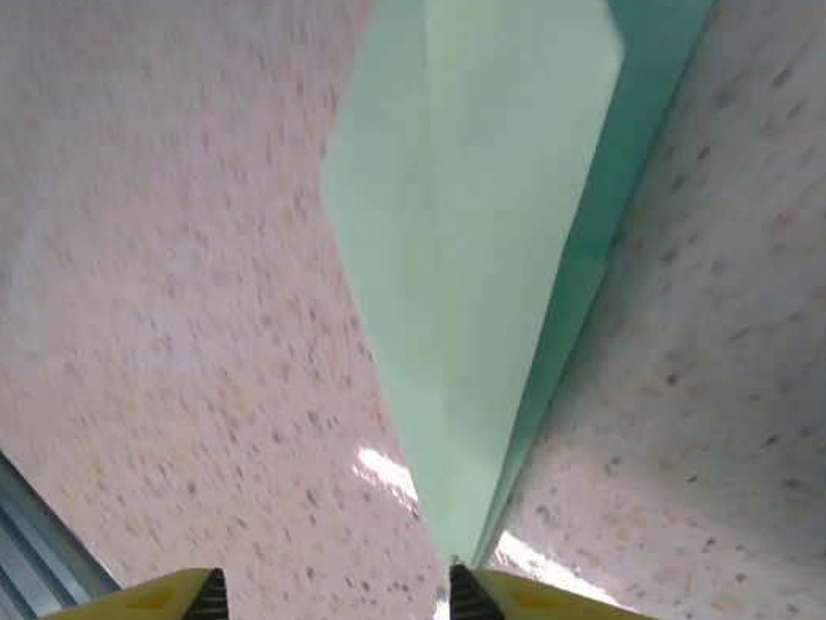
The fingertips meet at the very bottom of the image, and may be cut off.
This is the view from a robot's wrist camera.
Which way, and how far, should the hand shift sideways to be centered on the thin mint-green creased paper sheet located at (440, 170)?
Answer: The left/right gap between the gripper fingers and the thin mint-green creased paper sheet located at (440, 170) measures 2.8cm to the right.
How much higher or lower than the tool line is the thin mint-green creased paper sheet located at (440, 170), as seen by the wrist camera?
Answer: From the hand camera's perspective, the thin mint-green creased paper sheet located at (440, 170) is offset from the gripper centerline by 4.6cm up.
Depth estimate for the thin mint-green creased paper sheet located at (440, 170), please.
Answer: The camera is separated from the thin mint-green creased paper sheet located at (440, 170) by 16.8cm.
